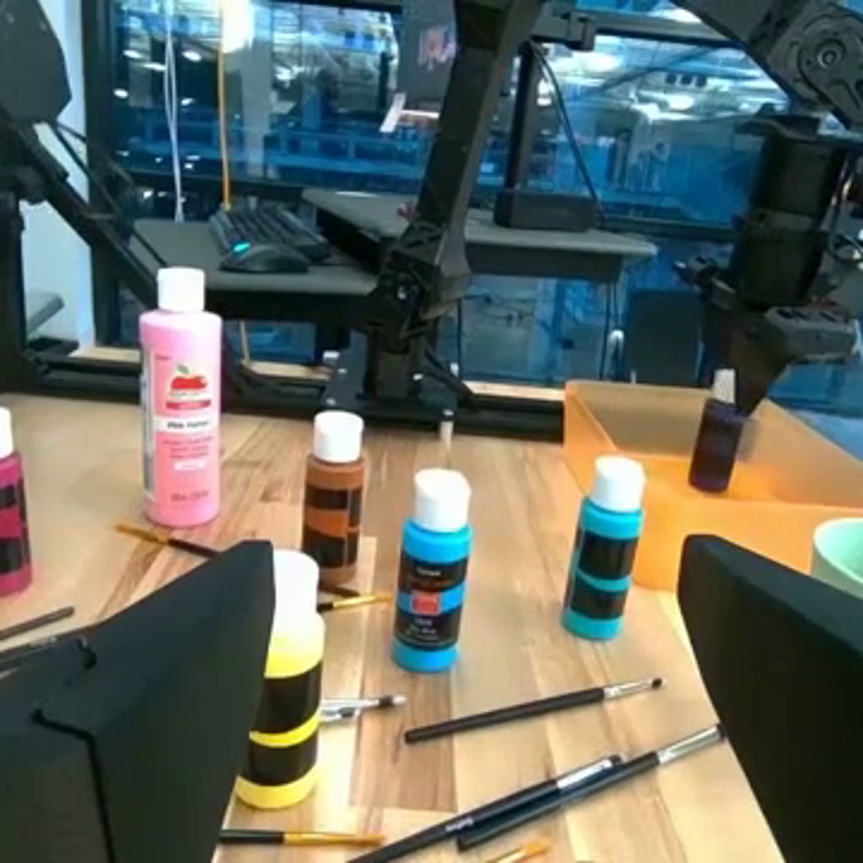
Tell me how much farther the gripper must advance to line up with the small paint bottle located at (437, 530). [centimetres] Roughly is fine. Estimated 23cm.
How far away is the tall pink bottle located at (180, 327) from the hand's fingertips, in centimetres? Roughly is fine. Estimated at 40cm.
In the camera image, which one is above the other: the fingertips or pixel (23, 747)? The fingertips appear above pixel (23, 747) in the camera image.
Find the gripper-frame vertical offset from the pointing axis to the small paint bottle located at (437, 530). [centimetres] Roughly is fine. Go 12cm down.
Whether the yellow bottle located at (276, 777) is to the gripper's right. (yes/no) No
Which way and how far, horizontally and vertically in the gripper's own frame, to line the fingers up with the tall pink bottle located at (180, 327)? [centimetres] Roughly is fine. Move the gripper 15cm left and 5cm down.
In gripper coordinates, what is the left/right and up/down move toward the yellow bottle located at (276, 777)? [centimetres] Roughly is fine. Move 6cm left and 17cm down.
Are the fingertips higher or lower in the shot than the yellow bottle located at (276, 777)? In the shot, the fingertips appear higher than the yellow bottle located at (276, 777).
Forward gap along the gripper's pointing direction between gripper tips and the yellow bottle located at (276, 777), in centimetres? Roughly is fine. Around 14cm forward.
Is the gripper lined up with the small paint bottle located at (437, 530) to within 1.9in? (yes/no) No
